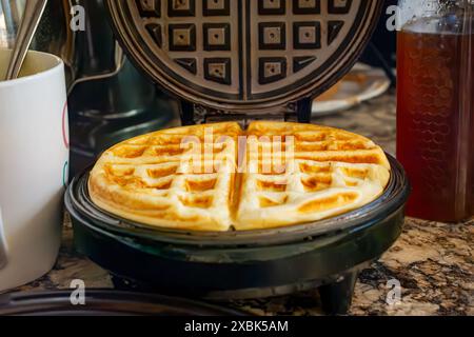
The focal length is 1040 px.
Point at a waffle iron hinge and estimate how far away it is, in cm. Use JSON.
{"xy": [245, 117], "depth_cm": 71.5}
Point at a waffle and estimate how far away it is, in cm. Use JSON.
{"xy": [238, 177], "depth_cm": 62.7}
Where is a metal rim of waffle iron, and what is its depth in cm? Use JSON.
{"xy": [239, 237], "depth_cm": 54.6}
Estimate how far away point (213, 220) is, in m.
0.557
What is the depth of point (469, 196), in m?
0.691
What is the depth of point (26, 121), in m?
0.601
